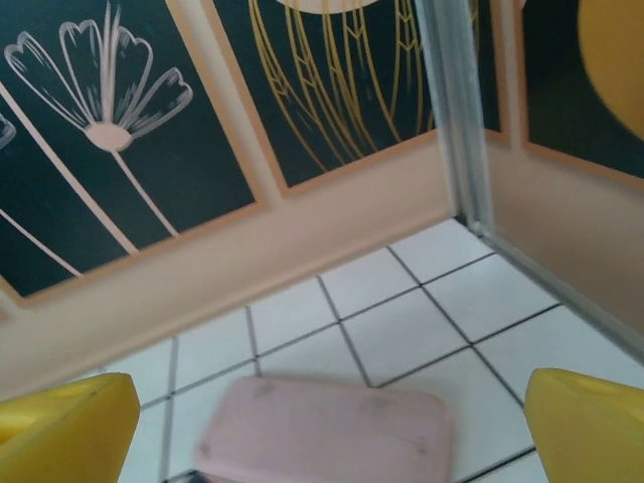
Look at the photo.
I want to know the distance between the gripper fingertips and the pencil case located at (327,441). Use cm. Leave out the unit.
23.2

